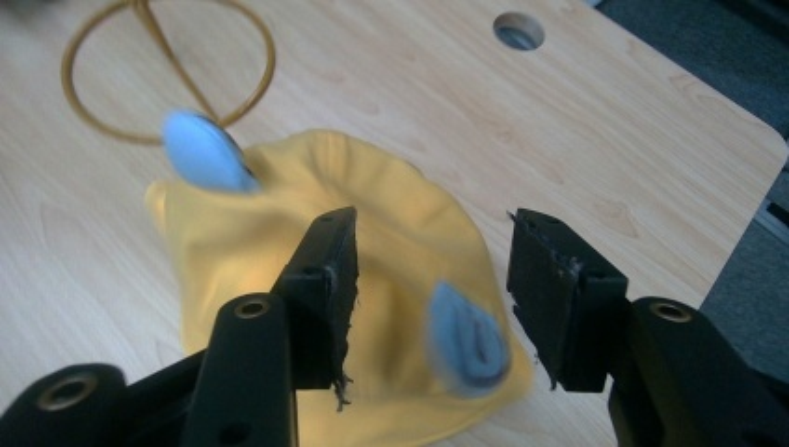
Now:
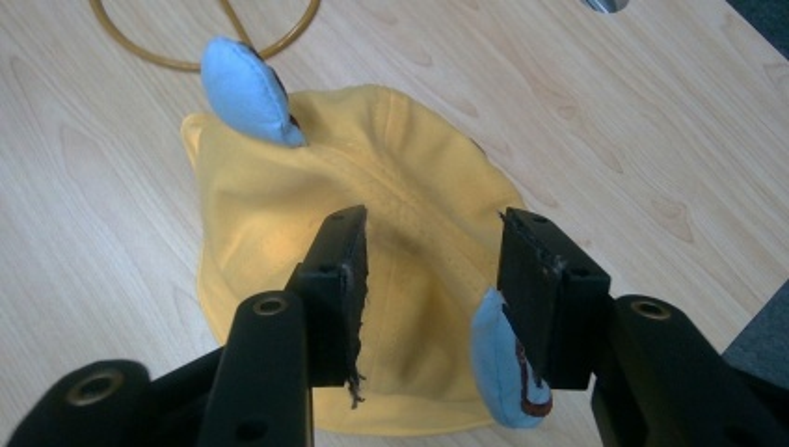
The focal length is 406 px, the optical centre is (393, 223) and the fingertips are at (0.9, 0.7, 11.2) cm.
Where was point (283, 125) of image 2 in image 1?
[241, 177]
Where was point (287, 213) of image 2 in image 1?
[254, 254]
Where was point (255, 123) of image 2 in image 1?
[217, 179]
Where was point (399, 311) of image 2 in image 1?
[369, 318]
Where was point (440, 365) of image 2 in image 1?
[418, 363]
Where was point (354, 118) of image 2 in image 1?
[299, 160]
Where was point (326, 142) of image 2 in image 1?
[279, 184]
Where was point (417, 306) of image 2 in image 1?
[386, 311]
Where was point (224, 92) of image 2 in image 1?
[187, 156]
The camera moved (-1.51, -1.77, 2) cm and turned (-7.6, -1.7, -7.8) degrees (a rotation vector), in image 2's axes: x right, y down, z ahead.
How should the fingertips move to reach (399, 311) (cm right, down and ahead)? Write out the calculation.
In image 1: (369, 318)
Lens distortion: small
With the camera's turn undone = (369, 318) rotated by (7.6, 1.7, 7.8) degrees = (373, 259)
Shift in y = 259 - 311 = -52 px
Pixels from centre = 259 - 223 = 36 px
Depth = (focal length * move down - pixels from centre * move ahead) / shift = (406 * (-1.77) - 36 * 2) / (-52) = (-718.62 - 72) / (-52) = -790.62 / (-52) = 15.2 cm
Right of the camera = (x - centre x) * depth / focal length = (399 - 393) * 15.2 / 406 = 0.2 cm
Down from the camera = (y - centre y) * depth / focal length = (311 - 223) * 15.2 / 406 = 3.3 cm
From the fingertips = (right, down, depth) - fingertips = (0.2, 3.3, 15.2) - (0.9, 0.7, 11.2) = (-0.7, 2.6, 4.0) cm
Would the fingertips close on that exact spot? no
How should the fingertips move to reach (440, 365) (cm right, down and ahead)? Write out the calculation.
In image 1: (418, 363)
Lens distortion: small
With the camera's turn undone = (418, 363) rotated by (7.6, 1.7, 7.8) degrees = (414, 308)
Shift in y = 308 - 365 = -57 px
Pixels from centre = 308 - 223 = 85 px
Depth = (focal length * move down - pixels from centre * move ahead) / shift = (406 * (-1.77) - 85 * 2) / (-57) = (-718.62 - 170) / (-57) = -888.62 / (-57) = 15.6 cm
Right of the camera = (x - centre x) * depth / focal length = (440 - 393) * 15.6 / 406 = 1.8 cm
Down from the camera = (y - centre y) * depth / focal length = (365 - 223) * 15.6 / 406 = 5.5 cm
From the fingertips = (right, down, depth) - fingertips = (1.8, 5.5, 15.6) - (0.9, 0.7, 11.2) = (0.9, 4.8, 4.4) cm
Would the fingertips close on that exact spot? no
